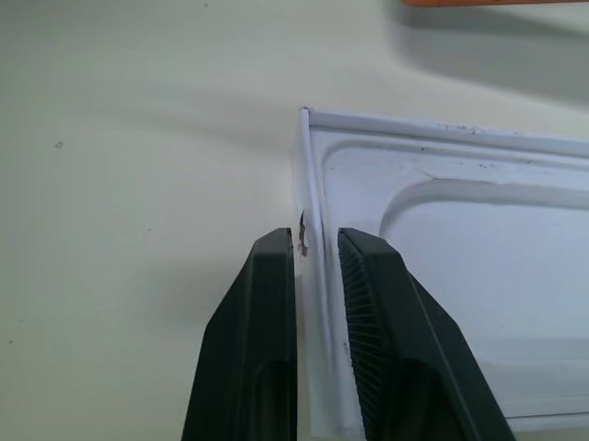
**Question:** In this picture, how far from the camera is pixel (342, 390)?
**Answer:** 0.083m

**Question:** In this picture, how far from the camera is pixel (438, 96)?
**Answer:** 0.172m

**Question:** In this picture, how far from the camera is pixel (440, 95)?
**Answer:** 0.173m

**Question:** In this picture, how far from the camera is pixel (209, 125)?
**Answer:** 0.141m

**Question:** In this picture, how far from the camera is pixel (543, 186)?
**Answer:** 0.132m

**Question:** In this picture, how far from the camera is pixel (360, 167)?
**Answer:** 0.118m

